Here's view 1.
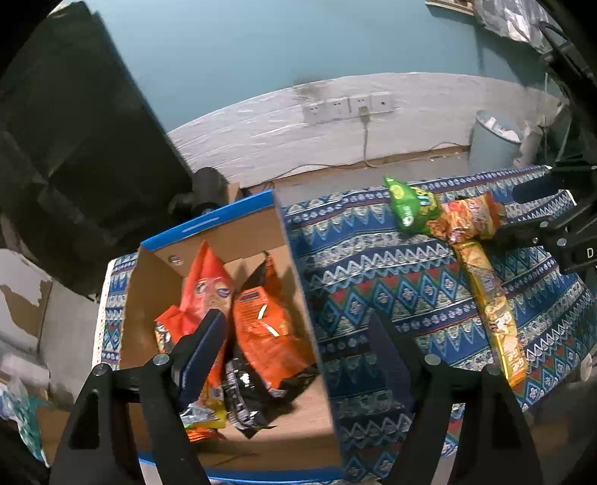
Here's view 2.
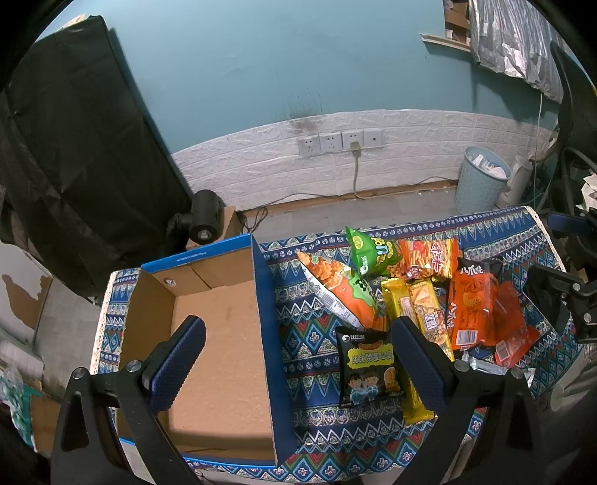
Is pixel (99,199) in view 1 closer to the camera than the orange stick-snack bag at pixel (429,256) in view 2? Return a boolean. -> False
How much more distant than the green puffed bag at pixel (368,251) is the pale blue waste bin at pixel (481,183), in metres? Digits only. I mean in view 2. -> 0.351
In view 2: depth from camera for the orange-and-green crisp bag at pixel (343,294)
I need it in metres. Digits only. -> 0.301
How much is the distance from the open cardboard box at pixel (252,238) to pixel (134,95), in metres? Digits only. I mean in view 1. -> 0.705
